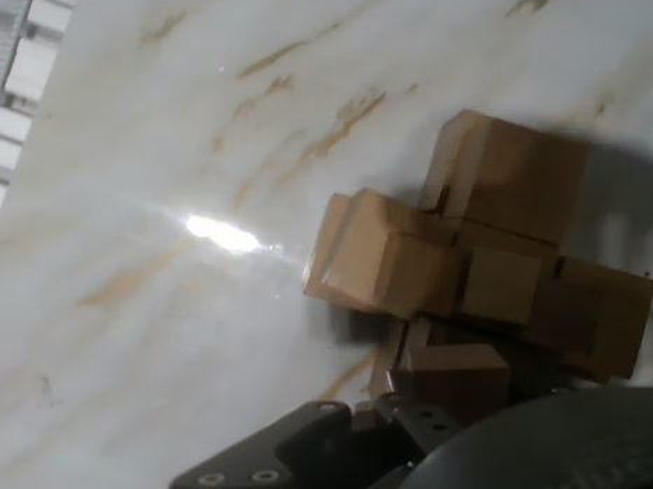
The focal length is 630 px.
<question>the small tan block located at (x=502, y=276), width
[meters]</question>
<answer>About 0.030 meters.</answer>
